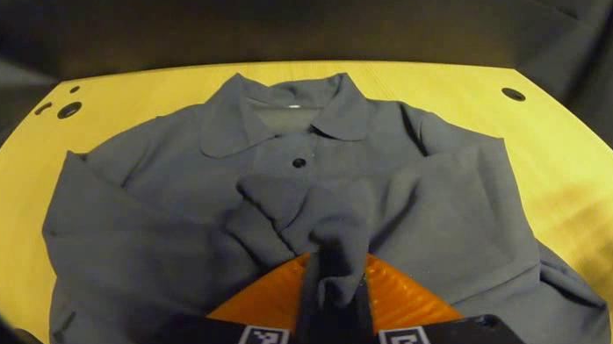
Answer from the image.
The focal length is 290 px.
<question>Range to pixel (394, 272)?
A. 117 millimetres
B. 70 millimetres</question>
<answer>A</answer>
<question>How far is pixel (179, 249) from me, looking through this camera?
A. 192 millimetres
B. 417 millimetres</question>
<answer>A</answer>
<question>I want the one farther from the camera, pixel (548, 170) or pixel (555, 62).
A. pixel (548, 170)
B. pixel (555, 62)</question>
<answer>B</answer>
